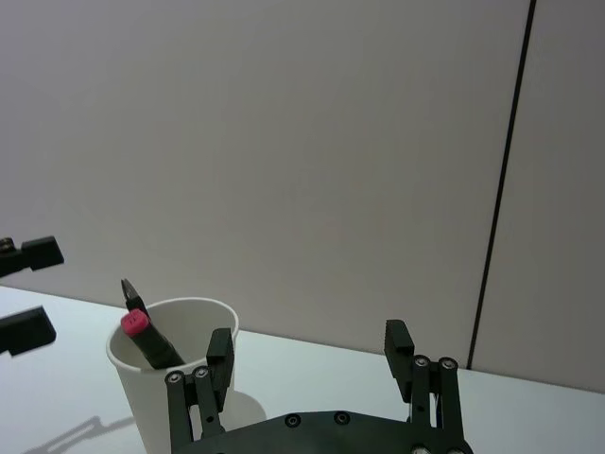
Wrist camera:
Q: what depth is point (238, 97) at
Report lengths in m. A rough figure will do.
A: From where the picture was taken, point (238, 97) is about 0.36 m away.
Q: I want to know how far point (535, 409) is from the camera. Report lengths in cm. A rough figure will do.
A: The z-distance from the camera to point (535, 409) is 36 cm.
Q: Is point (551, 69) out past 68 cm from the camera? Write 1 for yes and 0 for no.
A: 0
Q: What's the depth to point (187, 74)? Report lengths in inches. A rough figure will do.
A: The distance between the lens and point (187, 74) is 14 in.
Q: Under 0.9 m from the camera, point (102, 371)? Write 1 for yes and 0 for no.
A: 1
